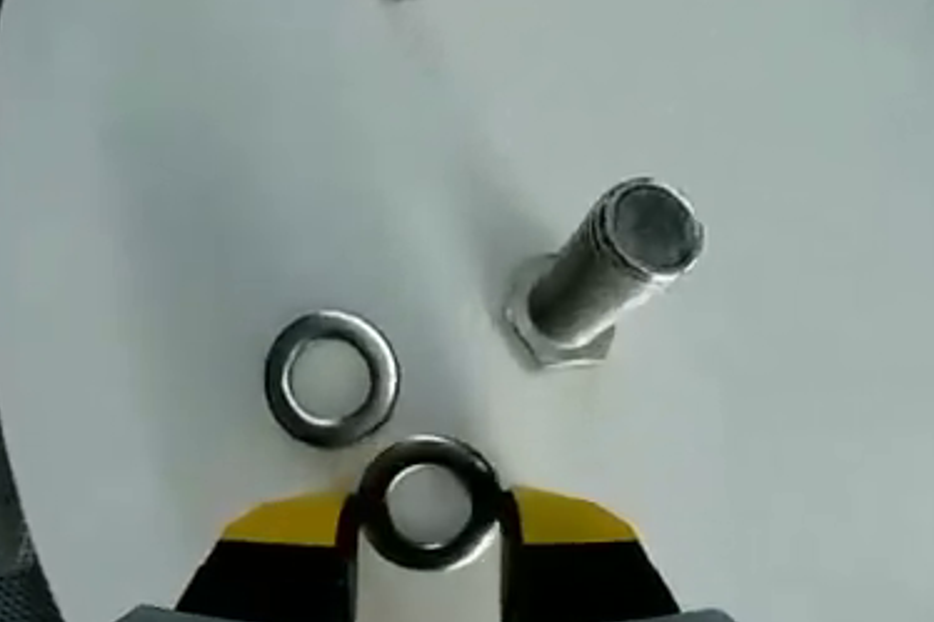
Prompt: Give me the width of the washer located at 320,325, please. [mm] Number only.
Response: 35

Prompt: Distance of the washer located at 320,325 from the lens? [mm] Number only.
Response: 139

